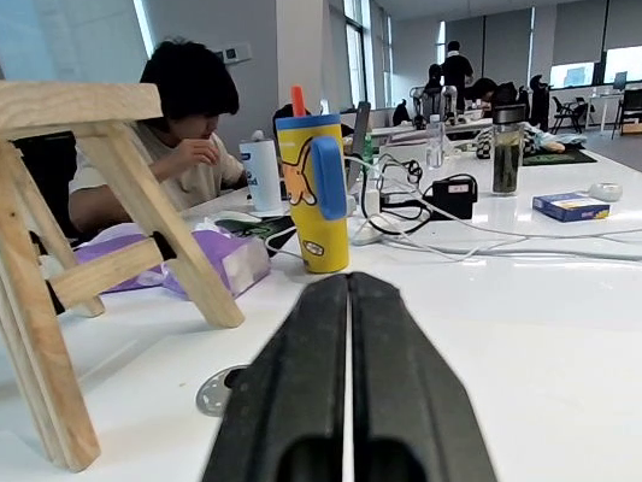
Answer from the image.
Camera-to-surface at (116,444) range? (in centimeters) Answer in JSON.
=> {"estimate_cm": 26}
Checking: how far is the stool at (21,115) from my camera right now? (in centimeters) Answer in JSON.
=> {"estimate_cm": 22}
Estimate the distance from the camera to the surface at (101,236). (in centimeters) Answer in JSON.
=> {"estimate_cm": 57}
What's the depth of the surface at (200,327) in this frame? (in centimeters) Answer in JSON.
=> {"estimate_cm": 41}
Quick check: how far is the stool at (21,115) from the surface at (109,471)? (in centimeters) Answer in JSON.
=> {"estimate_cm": 22}
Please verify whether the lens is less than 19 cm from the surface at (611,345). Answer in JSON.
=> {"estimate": false}
